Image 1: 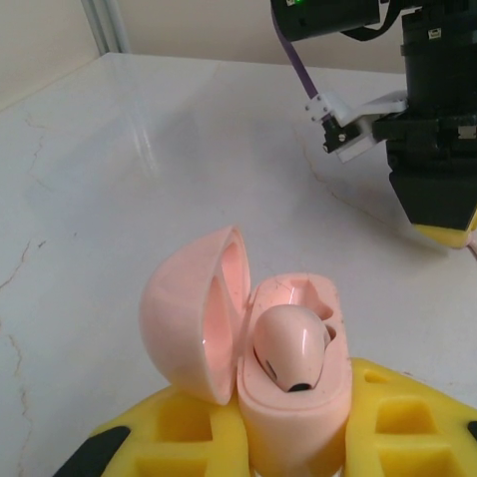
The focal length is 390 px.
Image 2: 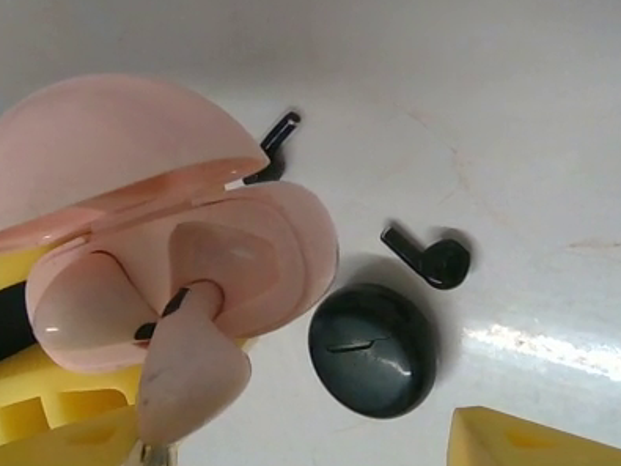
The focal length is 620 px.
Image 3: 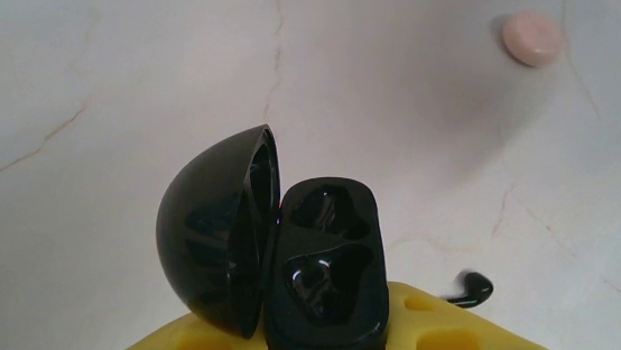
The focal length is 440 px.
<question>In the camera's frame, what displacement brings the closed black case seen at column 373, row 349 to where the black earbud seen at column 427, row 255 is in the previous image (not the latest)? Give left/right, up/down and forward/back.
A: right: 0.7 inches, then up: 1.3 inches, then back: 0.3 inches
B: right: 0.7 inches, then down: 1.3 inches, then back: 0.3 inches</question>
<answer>A: right: 0.7 inches, then up: 1.3 inches, then back: 0.3 inches</answer>
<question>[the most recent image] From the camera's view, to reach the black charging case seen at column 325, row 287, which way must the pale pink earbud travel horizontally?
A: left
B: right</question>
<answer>A: left</answer>
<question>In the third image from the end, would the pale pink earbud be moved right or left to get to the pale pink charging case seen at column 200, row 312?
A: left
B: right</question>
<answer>A: left</answer>
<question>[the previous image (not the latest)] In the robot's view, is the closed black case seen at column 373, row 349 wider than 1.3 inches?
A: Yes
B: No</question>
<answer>A: Yes</answer>
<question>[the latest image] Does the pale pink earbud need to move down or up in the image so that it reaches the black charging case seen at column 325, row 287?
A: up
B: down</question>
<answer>B: down</answer>
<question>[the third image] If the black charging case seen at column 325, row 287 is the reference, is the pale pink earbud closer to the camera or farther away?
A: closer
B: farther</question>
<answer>B: farther</answer>
